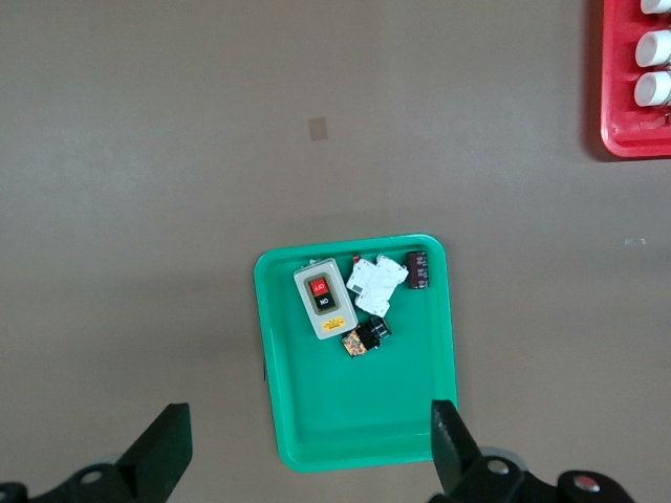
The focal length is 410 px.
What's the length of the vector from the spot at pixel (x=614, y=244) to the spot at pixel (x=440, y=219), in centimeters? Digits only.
25.4
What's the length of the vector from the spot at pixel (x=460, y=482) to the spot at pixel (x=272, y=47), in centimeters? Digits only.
57.2
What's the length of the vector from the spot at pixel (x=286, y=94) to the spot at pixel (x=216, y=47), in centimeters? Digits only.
11.3
